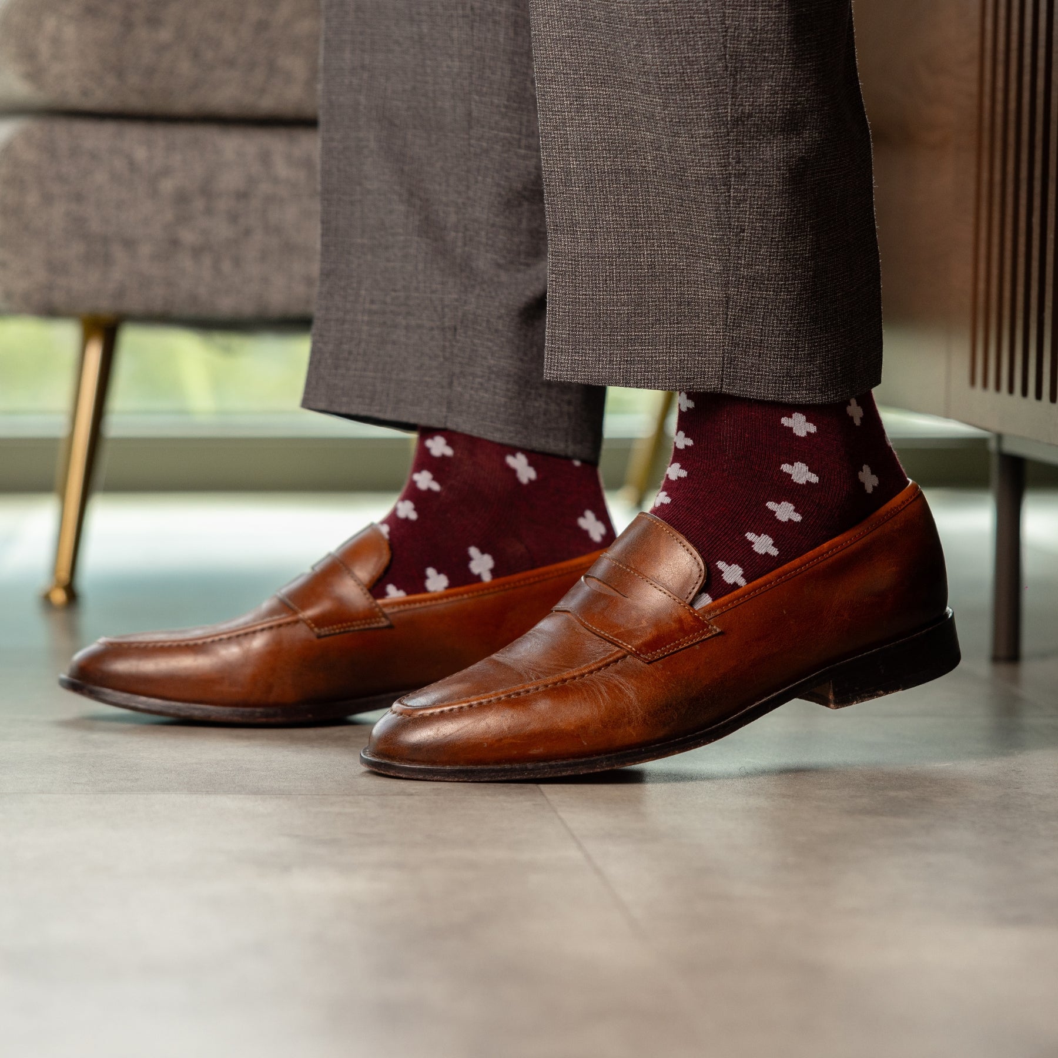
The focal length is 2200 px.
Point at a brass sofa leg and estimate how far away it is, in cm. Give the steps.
Position in the image: (80, 449)
Edge pixels: (57, 604), (101, 318)
Size in the image = √((101 − 57)² + (604 − 318)²) = 289 px
Physical size ≈ 20.6 cm
Depth = focal length × physical size / size in the image = 2200 × 20.6 / 289 = 156.8 cm
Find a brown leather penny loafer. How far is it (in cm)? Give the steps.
Position in the image: (682, 654)
Edge pixels: (361, 756), (945, 578)
Size in the image = √((945 − 361)² + (756 − 578)²) = 611 px
Physical size ≈ 27.0 cm
Depth = focal length × physical size / size in the image = 2200 × 27.0 / 611 = 97.2 cm
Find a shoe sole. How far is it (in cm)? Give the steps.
Position in the image: (821, 690)
Edge pixels: (364, 766), (961, 656)
Size in the image = √((961 − 364)² + (766 − 656)²) = 607 px
Physical size ≈ 27.6 cm
Depth = focal length × physical size / size in the image = 2200 × 27.6 / 607 = 100.0 cm
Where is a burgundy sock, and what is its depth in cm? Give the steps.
Position in the image: (772, 479)
Edge pixels: (652, 511), (891, 448)
Size in the image = √((891 − 652)² + (511 − 448)²) = 247 px
Physical size ≈ 11.2 cm
Depth = focal length × physical size / size in the image = 2200 × 11.2 / 247 = 99.8 cm
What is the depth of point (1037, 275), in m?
1.152
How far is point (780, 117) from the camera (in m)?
0.945
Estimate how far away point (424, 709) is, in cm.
95.8
